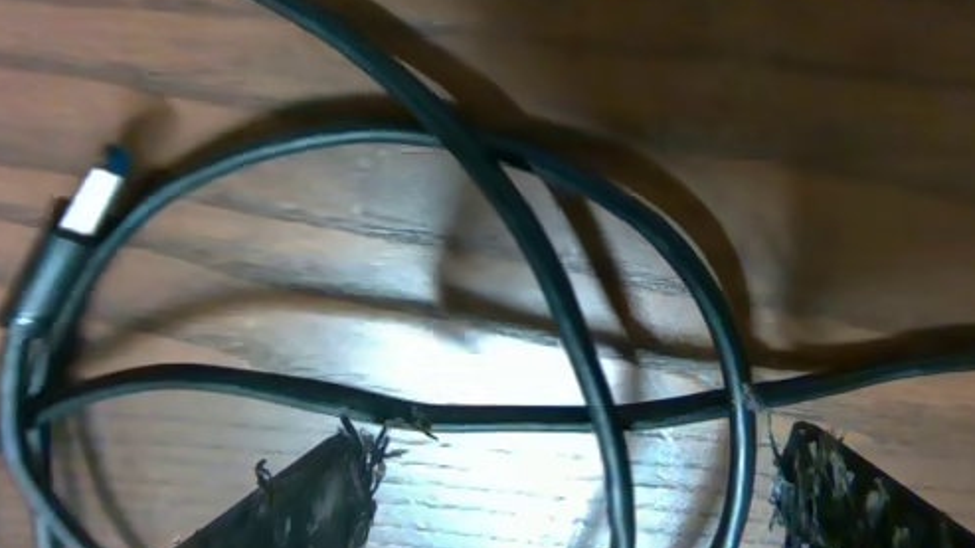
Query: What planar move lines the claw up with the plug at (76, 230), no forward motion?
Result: Just 8.8 centimetres left and 2.8 centimetres up.
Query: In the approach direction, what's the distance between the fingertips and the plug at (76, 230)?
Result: The plug at (76, 230): 3.7 centimetres.
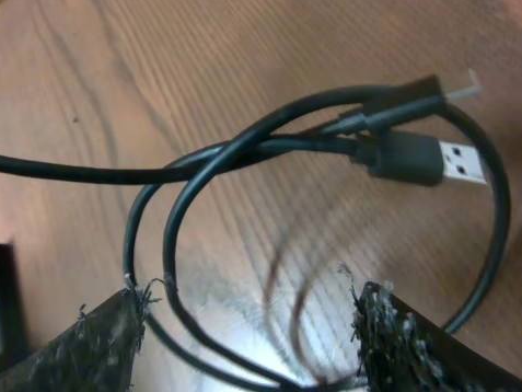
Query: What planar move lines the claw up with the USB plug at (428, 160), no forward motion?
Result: Just 5.3 centimetres right and 3.8 centimetres up.
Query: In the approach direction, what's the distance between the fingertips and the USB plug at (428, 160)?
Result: The USB plug at (428, 160): 2.2 centimetres.
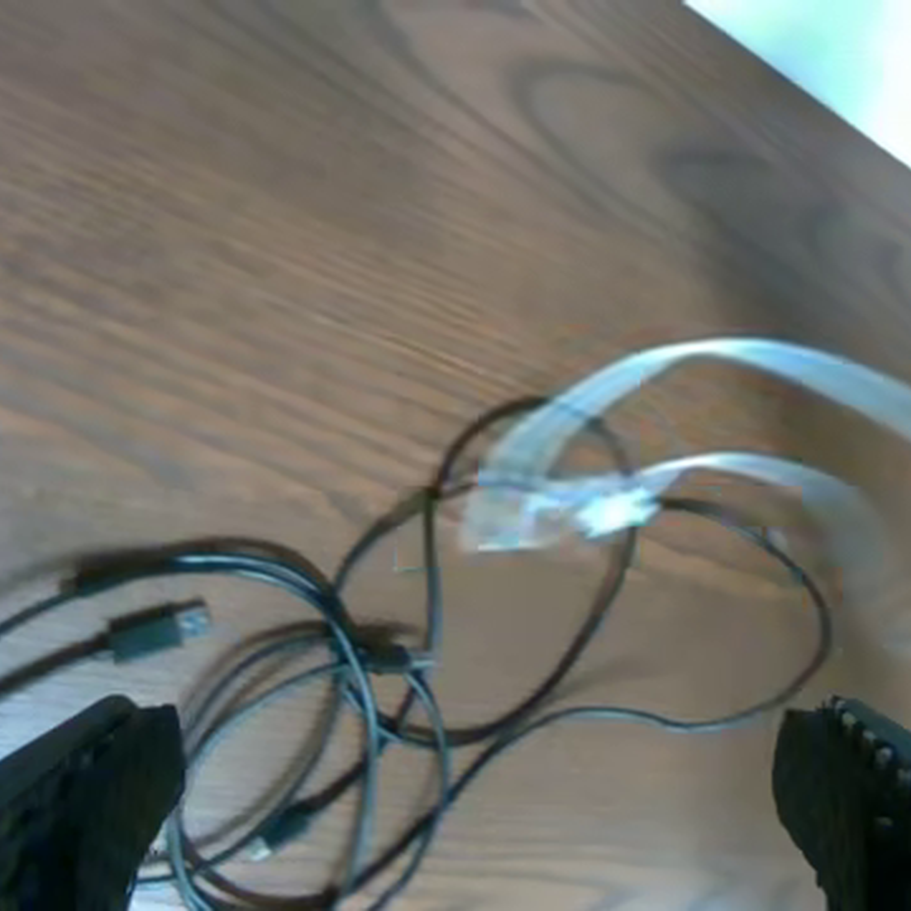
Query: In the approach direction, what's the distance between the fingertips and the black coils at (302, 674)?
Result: The black coils at (302, 674): 21.2 centimetres.
